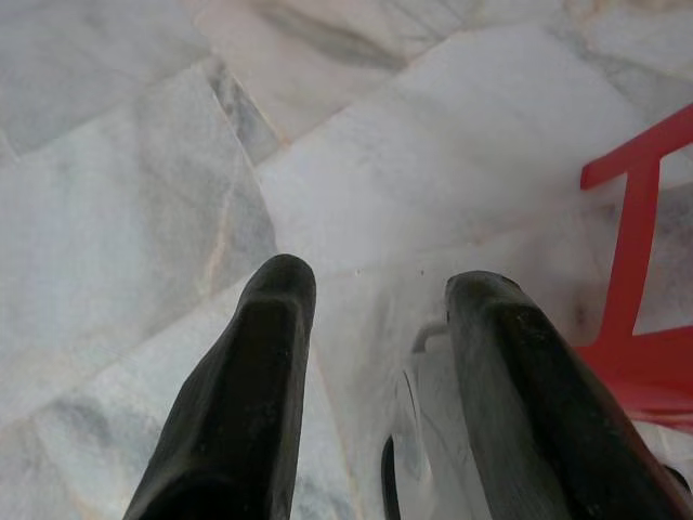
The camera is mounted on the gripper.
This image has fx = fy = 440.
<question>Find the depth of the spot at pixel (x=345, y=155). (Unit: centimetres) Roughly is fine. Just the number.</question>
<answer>62</answer>
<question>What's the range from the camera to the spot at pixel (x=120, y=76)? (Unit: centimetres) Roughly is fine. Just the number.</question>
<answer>65</answer>
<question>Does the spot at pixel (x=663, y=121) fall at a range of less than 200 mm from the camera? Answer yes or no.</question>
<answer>No.</answer>
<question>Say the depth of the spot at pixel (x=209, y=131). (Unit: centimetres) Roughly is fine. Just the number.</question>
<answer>63</answer>
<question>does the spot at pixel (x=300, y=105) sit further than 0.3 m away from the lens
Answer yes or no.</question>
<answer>Yes.</answer>
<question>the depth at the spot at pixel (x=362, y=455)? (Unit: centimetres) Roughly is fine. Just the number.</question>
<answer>52</answer>
